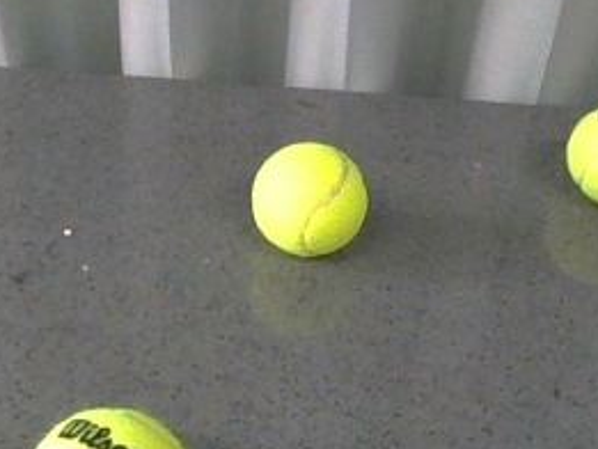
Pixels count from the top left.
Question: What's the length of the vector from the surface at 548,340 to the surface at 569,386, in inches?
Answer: 1.3 inches

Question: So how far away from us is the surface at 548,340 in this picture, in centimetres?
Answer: 50.8 centimetres

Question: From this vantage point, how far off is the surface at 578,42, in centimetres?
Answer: 69.8 centimetres

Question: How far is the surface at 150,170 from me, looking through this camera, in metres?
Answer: 0.606 metres

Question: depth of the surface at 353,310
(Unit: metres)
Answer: 0.512 metres

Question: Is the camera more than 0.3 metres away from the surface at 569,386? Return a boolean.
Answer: True

